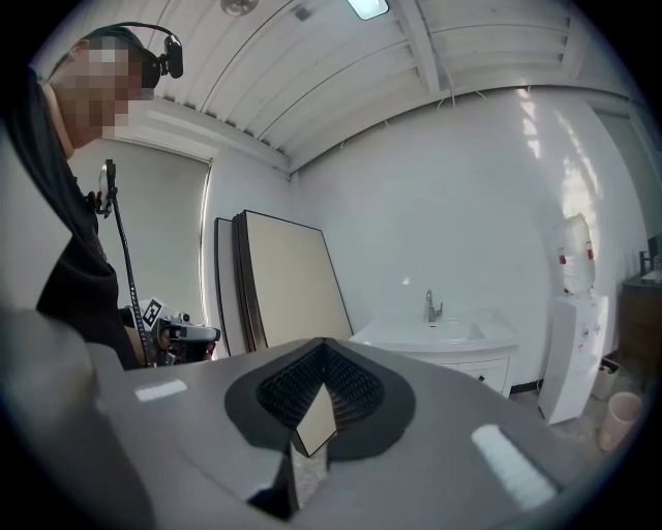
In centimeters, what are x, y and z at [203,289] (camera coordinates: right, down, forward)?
(-106.7, 24.7, 113.9)

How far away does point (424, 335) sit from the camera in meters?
0.880

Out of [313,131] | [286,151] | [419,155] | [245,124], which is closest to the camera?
[419,155]

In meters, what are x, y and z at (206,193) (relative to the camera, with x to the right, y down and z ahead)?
(-1.231, -0.697, 1.297)

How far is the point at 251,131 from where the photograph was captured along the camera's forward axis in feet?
4.671

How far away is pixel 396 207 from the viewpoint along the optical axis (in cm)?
130.9

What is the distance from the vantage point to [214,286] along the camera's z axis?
110.8cm

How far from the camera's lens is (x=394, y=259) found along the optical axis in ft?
4.301

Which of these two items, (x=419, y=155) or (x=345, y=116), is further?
(x=345, y=116)

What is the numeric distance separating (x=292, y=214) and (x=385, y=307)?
5.193 feet

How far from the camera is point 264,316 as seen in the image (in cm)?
90.1

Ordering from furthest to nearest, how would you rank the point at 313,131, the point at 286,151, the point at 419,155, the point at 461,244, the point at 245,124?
the point at 286,151 → the point at 313,131 → the point at 245,124 → the point at 419,155 → the point at 461,244

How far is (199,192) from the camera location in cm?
125.7

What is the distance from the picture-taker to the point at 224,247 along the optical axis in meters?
1.148

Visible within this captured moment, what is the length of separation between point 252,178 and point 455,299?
2.322 m

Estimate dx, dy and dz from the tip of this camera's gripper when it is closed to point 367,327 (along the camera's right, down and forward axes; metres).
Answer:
(0.344, 0.492, 1.089)

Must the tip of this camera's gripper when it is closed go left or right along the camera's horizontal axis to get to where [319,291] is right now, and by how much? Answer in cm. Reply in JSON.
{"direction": "left", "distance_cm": 5.8}

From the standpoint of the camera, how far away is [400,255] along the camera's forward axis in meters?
1.280

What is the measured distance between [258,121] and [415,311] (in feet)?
8.137

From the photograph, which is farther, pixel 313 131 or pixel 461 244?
pixel 313 131

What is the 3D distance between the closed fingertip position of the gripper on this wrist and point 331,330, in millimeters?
1308

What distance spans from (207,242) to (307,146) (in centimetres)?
166.5

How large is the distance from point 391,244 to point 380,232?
160 millimetres

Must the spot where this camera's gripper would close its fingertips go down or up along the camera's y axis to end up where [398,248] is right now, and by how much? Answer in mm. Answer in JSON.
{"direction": "up", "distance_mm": 158}

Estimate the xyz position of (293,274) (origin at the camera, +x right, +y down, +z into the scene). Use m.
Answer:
(-0.263, 0.110, 1.219)

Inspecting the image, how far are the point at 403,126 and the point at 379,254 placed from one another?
1386mm
